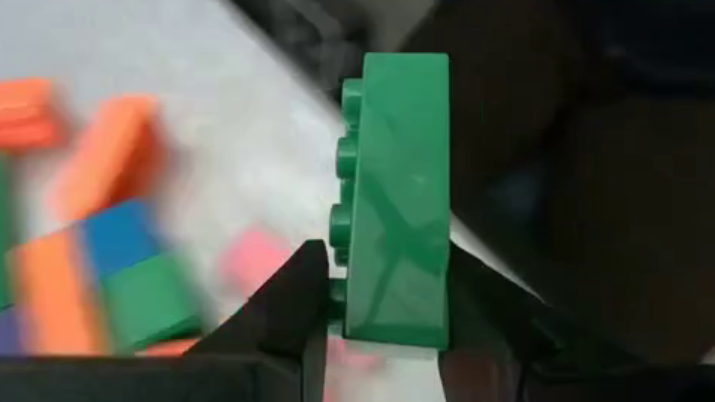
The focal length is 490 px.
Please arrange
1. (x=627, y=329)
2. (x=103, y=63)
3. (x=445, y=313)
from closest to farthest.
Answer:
(x=445, y=313) < (x=627, y=329) < (x=103, y=63)

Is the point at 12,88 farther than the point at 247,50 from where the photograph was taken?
No

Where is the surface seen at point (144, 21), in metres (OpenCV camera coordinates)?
(-0.141, -0.119, 0.305)

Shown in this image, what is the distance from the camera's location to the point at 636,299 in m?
0.228

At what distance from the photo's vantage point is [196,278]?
0.215 meters

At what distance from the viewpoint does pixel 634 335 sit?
218mm

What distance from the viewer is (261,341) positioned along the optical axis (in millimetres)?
63

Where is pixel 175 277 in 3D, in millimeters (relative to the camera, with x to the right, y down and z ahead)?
(-71, 30, 184)

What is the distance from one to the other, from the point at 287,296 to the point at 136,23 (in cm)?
29.6

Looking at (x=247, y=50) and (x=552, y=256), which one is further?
(x=247, y=50)

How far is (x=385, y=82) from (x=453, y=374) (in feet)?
0.205

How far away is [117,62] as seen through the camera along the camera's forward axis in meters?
0.284

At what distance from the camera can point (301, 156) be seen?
9.99 inches

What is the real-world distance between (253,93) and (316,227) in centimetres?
9.6

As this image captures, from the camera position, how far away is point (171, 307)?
0.584 feet

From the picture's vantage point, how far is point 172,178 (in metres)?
0.242

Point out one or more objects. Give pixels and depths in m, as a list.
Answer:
- green block (398,199): 0.099 m

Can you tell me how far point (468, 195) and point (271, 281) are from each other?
0.177m
